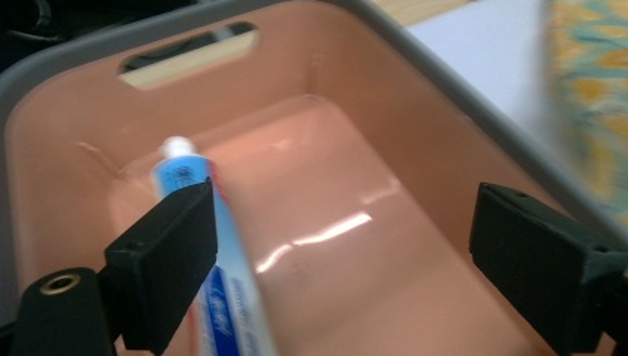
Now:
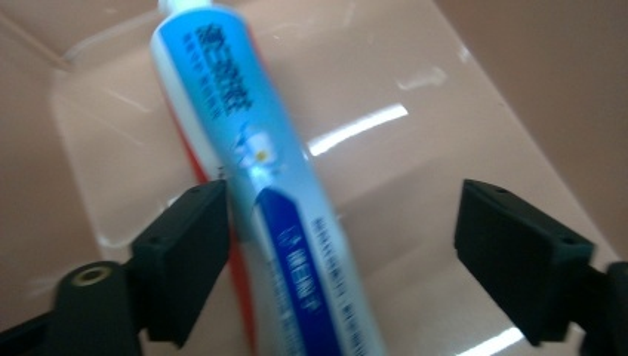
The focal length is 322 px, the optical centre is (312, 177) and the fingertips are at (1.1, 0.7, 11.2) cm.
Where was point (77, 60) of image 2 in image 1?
[129, 172]
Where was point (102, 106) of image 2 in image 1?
[142, 202]
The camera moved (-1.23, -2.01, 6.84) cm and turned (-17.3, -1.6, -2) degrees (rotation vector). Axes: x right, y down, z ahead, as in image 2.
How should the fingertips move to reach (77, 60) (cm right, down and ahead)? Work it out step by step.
In image 1: (129, 172)
Lens distortion: small
Without the rotation = (129, 172) rotated by (17.3, 1.6, 2) degrees = (133, 65)
Disparity in x = 133 - 77 = 56 px
Pixels from centre = 133 - 312 = -179 px
Depth = (focal length × move right - pixels from centre × move ahead) / disparity = (322 × (-1.23) - (-179) × 6.84) / 56 = (-396.06 - (-1224.36)) / 56 = 828.3 / 56 = 14.8 cm
Right of the camera ≈ -11.0 cm
Down from the camera ≈ -5.4 cm
From the fingertips = (right, down, depth) - fingertips = (-11.0, -5.4, 14.8) - (1.1, 0.7, 11.2) = (-12.1, -6.1, 3.6) cm
If I closed now, would that point be between the fingertips? no
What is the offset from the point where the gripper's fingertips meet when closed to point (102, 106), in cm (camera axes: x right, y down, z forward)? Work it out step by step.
In image 1: (142, 202)
Lens distortion: small
Without the rotation = (142, 202) rotated by (17.3, 1.6, 2) degrees = (150, 98)
Disparity in x = 150 - 102 = 48 px
Pixels from centre = 150 - 312 = -162 px
Depth = (focal length × move right - pixels from centre × move ahead) / disparity = (322 × (-1.23) - (-162) × 6.84) / 48 = (-396.06 - (-1108.08)) / 48 = 712.02 / 48 = 14.8 cm
Right of the camera = (x - centre x) × depth / focal length = (102 - 312) × 14.8 / 322 = -9.7 cm
Down from the camera = (y - centre y) × depth / focal length = (106 - 177) × 14.8 / 322 = -3.3 cm
From the fingertips = (right, down, depth) - fingertips = (-9.7, -3.3, 14.8) - (1.1, 0.7, 11.2) = (-10.8, -4.0, 3.6) cm
If I closed now, would that point be between the fingertips? no
